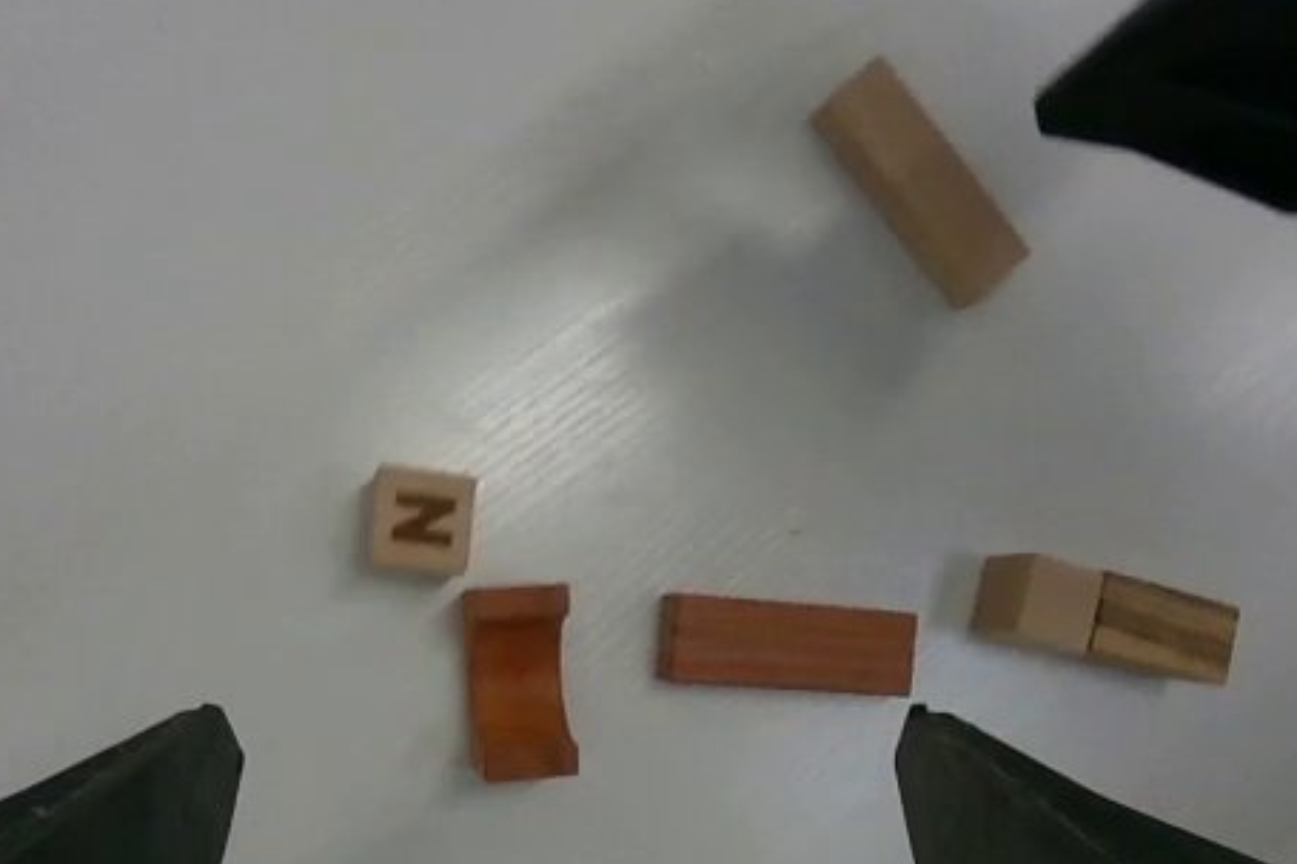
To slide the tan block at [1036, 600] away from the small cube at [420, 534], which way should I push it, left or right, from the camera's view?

right

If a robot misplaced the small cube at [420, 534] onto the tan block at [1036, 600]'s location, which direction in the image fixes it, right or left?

left

